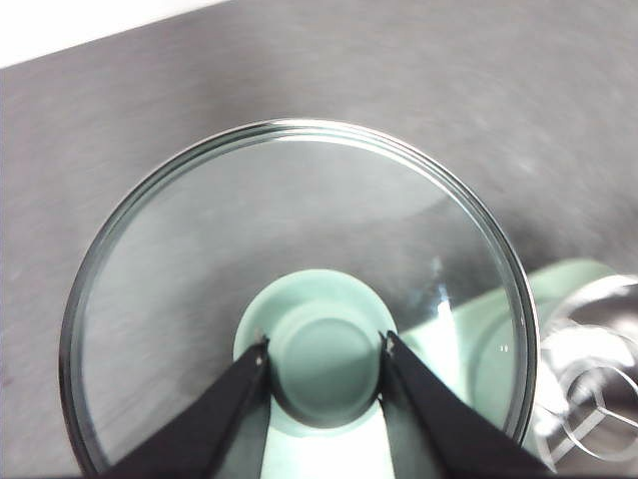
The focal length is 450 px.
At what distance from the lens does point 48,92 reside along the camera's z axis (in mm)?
433

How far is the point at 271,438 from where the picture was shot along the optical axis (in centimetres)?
15.3

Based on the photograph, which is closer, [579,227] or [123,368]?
[123,368]

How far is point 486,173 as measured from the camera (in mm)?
441

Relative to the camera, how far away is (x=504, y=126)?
45.5cm

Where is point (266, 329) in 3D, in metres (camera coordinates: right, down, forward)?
(-0.013, 0.023, 0.117)

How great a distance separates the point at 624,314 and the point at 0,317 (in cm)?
46.4

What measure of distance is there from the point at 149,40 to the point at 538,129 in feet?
1.306

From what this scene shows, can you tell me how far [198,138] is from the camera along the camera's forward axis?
1.414ft

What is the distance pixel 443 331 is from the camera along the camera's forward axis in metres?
0.367

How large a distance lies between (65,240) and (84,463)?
0.301 meters

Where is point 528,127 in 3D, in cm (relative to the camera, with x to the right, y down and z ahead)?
(21.0, -11.2, 45.7)

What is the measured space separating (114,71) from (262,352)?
426 millimetres

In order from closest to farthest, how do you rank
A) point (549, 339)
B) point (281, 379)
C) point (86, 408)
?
1. point (281, 379)
2. point (86, 408)
3. point (549, 339)

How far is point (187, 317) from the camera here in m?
0.374

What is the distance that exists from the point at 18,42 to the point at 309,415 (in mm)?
475

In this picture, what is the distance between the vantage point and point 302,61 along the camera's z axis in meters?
0.462

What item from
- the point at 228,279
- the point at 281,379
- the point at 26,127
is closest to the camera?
the point at 281,379

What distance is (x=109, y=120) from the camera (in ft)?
1.408

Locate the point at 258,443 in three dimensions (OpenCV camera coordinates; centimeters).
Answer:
(-1.4, 4.7, 10.5)

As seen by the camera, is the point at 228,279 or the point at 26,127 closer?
the point at 228,279

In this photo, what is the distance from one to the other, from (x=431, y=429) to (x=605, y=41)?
0.566 metres
